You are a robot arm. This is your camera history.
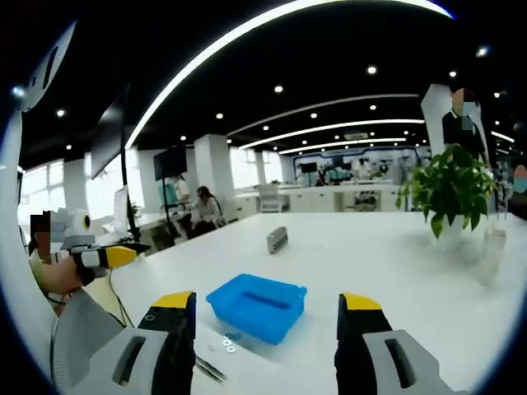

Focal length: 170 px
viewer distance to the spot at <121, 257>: 0.2 metres
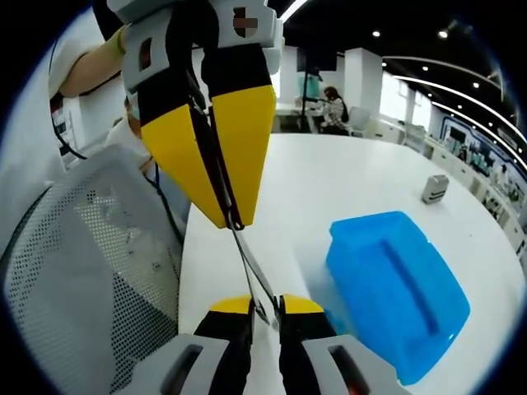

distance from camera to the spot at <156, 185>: 0.2 metres
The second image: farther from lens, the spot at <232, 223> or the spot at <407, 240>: The spot at <407, 240>
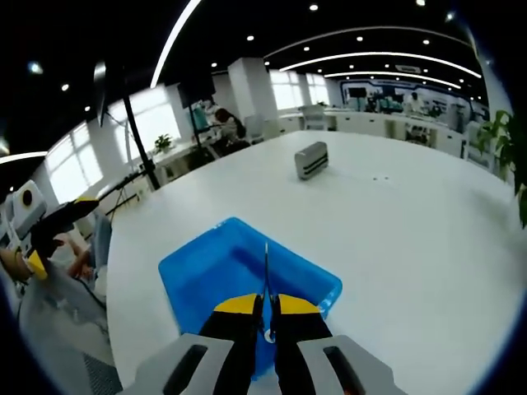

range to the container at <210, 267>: 0.2 metres
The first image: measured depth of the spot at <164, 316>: 0.1 metres
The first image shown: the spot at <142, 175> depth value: 3.6 metres
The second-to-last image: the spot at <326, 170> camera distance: 0.4 metres
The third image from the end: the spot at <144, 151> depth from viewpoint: 3.5 metres
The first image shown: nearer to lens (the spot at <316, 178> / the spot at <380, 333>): The spot at <380, 333>
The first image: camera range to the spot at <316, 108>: 3.6 metres
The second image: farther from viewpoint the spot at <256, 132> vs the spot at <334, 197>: The spot at <334, 197>
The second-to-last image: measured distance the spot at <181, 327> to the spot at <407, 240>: 0.3 metres
